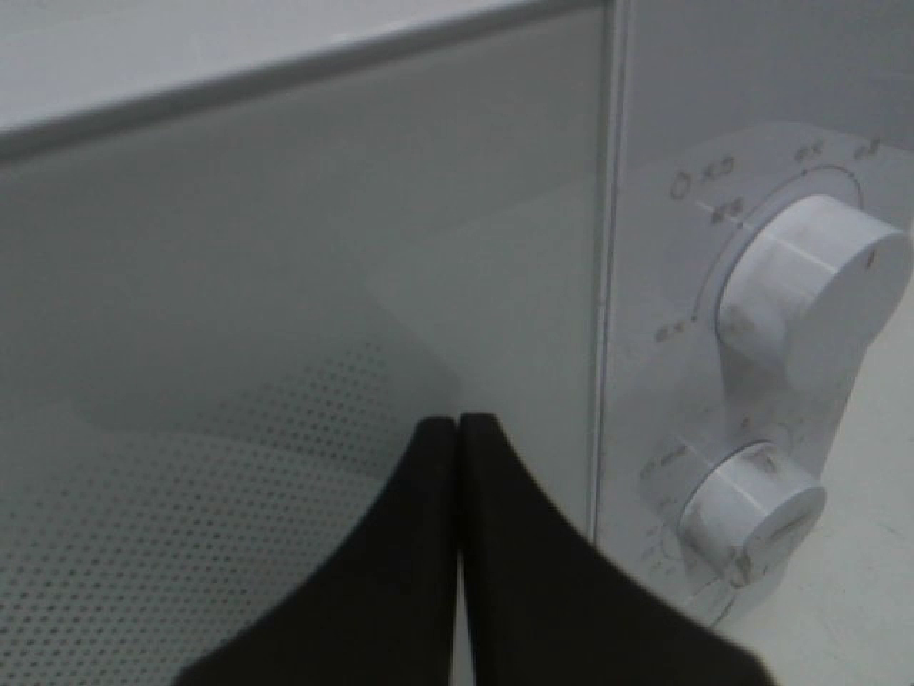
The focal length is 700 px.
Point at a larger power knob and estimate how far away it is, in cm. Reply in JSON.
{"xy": [817, 285], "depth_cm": 13.2}
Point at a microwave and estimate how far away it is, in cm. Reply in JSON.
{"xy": [306, 229], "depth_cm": 9.4}
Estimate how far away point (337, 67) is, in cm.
8.7
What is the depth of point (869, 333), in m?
0.149
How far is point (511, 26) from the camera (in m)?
0.096
